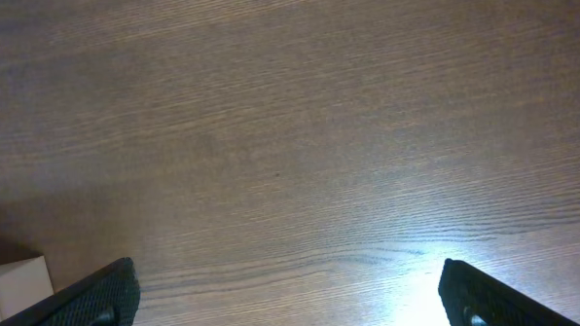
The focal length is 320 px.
which one closer to camera, the spot at pixel (448, 296) or the spot at pixel (504, 133)?
the spot at pixel (448, 296)

Determine the distance from the spot at pixel (364, 26) to the spot at pixel (153, 122).
234mm

Camera distance of the spot at pixel (364, 26)?
311mm

I'd like to know the distance between the spot at pixel (504, 133) and the spot at pixel (228, 242).
306mm

Estimate the real-world distance between the spot at pixel (422, 29) and the spot at pixel (530, 232).
238mm

Estimate the camera's range to the spot at pixel (153, 122).
321mm

What distance separates the spot at pixel (530, 232) from the camera?
327mm

